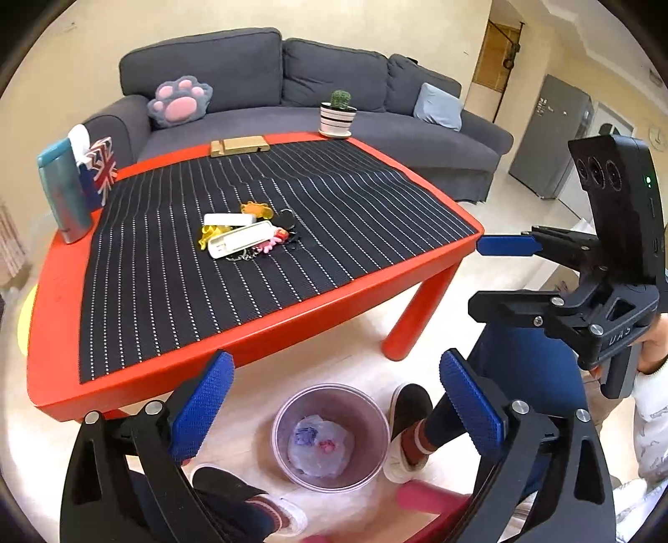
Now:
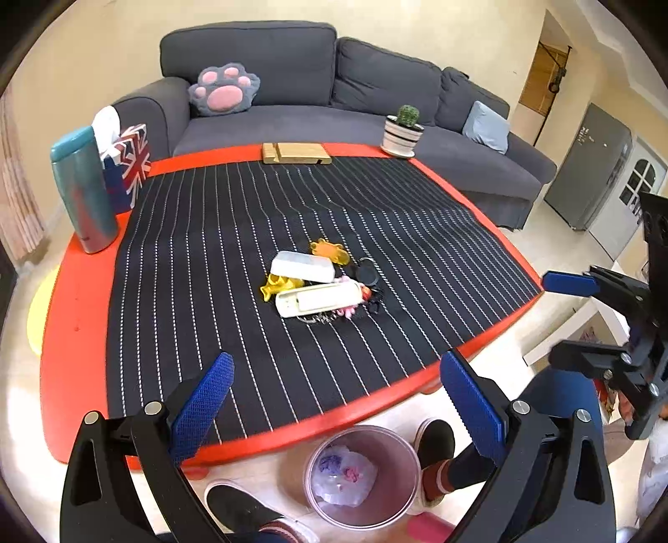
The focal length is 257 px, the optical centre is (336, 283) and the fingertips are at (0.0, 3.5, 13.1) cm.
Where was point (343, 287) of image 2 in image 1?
[260, 226]
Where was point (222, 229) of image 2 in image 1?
[173, 208]
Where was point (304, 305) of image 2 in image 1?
[230, 246]
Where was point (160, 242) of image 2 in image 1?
[125, 224]
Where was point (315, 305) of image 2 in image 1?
[238, 245]
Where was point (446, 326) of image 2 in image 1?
[364, 258]
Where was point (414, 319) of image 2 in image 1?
[330, 253]
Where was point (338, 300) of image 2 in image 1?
[256, 237]
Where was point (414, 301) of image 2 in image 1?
[332, 241]
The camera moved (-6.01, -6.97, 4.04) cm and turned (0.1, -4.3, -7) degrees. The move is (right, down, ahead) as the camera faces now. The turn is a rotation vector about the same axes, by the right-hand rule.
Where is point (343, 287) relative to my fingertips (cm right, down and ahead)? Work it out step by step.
Match in image 1: (260, 226)
Lens distortion: small
Without the rotation = (260, 226) rotated by (-0.1, 4.3, 7) degrees = (288, 220)
Disparity in y = 220 − 287 = -67 px
Pixels from centre = 220 − 283 = -63 px
Depth = (focal length × move down − pixels from centre × move ahead) / disparity = (257 × (-6.97) − (-63) × 4.04) / (-67) = (-1791.29 − (-254.52)) / (-67) = -1536.77 / (-67) = 22.9 cm
Right of the camera = (x − centre x) × depth / focal length = (343 − 336) × 22.9 / 257 = 0.6 cm
Down from the camera = (y − centre y) × depth / focal length = (287 − 283) × 22.9 / 257 = 0.4 cm
Offset = (right, down, depth) − fingertips = (0.6, 0.4, 22.9) − (0.0, 3.5, 13.1) = (0.6, -3.1, 9.8) cm
Is that point where the fingertips would close? no
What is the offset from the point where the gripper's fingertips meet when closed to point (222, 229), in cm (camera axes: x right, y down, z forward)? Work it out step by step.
Match in image 1: (173, 208)
Lens distortion: too large to triangulate
Estimated depth ≈ 27.2 cm
Right of the camera ≈ -13.2 cm
Down from the camera ≈ -6.1 cm
Offset = (right, down, depth) − fingertips = (-13.2, -6.1, 27.2) − (0.0, 3.5, 13.1) = (-13.2, -9.6, 14.1) cm
Is that point where the fingertips would close? no
